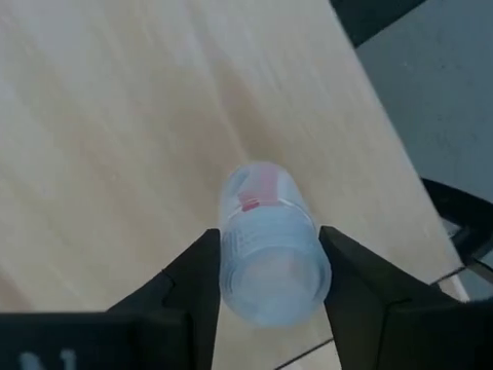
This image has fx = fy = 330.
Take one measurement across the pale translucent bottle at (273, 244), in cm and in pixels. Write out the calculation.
Physical size ≈ 2.8 cm
Edges: (221, 244), (320, 244)
Apparent size = 320 - 221 = 99 px
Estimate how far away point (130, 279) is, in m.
0.323
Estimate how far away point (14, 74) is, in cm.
27.7
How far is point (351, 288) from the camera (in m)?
0.075
